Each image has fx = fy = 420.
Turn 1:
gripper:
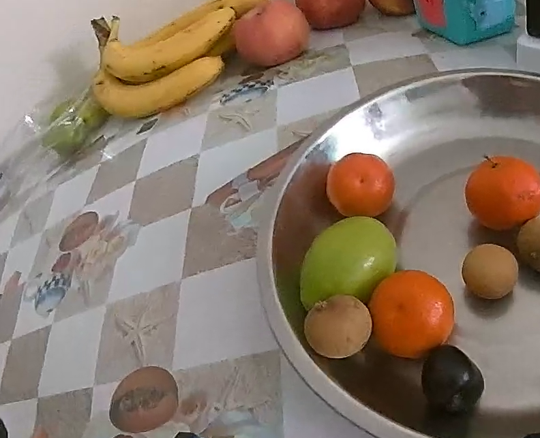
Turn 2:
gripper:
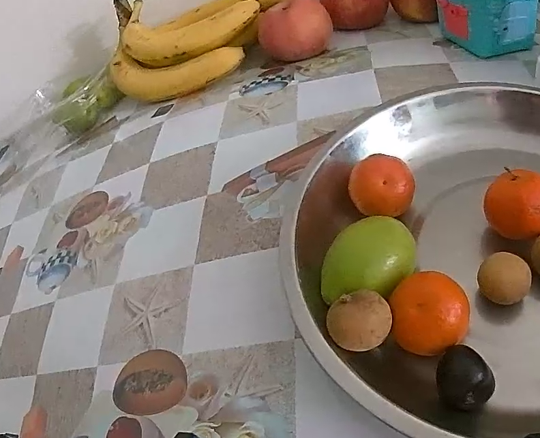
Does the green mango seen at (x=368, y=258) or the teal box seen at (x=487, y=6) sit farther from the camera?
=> The teal box
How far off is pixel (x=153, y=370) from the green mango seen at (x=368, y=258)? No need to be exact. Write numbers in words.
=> One hundred thirty-seven millimetres
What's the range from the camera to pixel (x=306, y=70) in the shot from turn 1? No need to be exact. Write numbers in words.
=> Three hundred sixty-nine millimetres
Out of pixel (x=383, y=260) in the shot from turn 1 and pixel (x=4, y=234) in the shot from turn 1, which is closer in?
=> Pixel (x=383, y=260) in the shot from turn 1
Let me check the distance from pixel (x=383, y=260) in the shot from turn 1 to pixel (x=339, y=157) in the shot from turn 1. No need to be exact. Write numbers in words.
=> Eighty-six millimetres
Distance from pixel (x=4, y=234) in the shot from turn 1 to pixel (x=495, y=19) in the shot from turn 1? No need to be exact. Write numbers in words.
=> Five hundred sixty-six millimetres
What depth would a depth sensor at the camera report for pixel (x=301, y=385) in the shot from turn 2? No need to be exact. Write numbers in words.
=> One hundred eighty-five millimetres
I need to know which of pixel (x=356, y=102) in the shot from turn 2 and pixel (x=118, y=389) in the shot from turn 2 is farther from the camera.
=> Pixel (x=356, y=102) in the shot from turn 2
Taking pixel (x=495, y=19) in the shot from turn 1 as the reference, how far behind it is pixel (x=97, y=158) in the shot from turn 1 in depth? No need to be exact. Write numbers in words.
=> One hundred thirty-four millimetres
